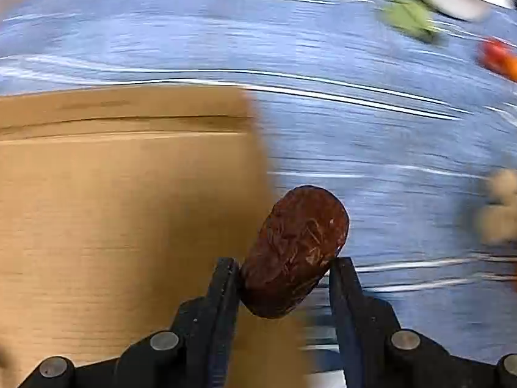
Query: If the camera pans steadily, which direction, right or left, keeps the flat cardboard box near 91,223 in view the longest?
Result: left
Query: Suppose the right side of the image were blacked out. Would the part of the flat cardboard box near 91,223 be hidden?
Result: no
